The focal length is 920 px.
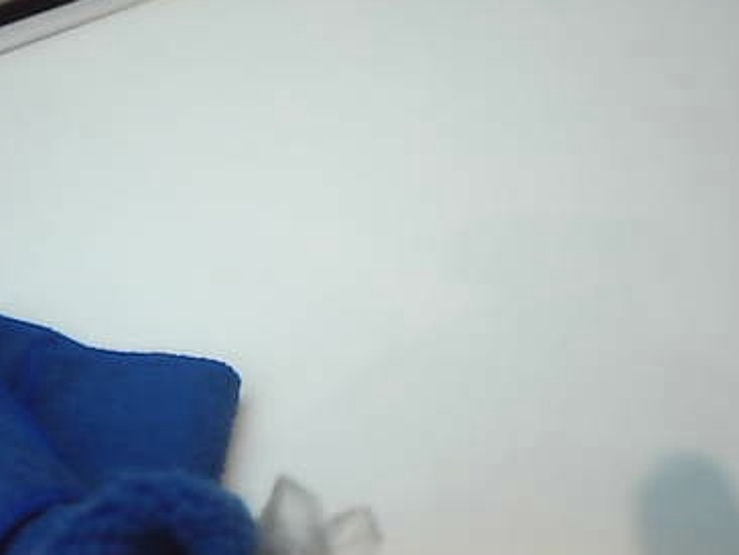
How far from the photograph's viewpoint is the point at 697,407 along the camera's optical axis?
341 mm

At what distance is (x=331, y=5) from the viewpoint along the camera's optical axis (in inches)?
17.67

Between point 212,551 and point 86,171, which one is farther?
point 86,171

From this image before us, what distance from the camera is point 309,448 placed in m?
0.294

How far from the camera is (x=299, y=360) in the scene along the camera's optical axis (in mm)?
314

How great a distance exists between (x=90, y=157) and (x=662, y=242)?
0.237 m

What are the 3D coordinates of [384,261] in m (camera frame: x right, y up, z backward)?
(0.006, 0.006, -0.351)

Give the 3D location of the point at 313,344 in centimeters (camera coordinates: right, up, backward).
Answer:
(-1.9, -2.3, -32.0)

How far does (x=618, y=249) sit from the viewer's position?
1.261ft

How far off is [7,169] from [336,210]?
4.92 inches

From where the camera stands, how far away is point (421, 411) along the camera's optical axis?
1.025 ft

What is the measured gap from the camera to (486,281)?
0.356m

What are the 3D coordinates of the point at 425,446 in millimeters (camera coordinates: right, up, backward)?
(18, -55, -305)

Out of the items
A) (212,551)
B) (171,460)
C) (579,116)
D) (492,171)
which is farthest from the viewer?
(579,116)

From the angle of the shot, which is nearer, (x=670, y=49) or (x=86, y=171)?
(x=86, y=171)

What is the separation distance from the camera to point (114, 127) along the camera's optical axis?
362 mm

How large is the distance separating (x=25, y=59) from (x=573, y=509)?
275 mm

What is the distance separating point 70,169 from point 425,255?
0.140 metres

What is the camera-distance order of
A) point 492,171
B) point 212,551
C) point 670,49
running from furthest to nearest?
point 670,49 → point 492,171 → point 212,551

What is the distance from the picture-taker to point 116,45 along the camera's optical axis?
1.293ft

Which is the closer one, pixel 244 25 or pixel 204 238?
pixel 204 238

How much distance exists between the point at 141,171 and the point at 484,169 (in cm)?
14.5

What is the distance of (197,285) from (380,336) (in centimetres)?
6.7
